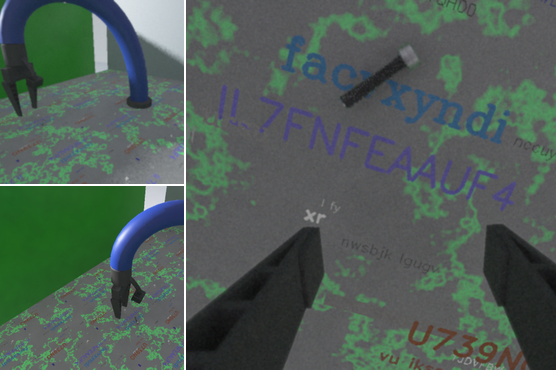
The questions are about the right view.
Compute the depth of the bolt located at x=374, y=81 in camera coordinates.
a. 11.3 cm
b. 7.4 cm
a

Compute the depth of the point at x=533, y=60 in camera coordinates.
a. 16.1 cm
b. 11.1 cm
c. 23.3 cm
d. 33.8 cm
b

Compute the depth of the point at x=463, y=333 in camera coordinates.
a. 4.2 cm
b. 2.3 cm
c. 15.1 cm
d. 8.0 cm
c

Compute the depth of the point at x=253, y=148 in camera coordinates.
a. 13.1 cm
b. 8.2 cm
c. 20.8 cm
a

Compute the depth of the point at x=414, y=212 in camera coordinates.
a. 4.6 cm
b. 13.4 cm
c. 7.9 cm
b

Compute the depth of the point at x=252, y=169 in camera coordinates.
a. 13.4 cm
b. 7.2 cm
a

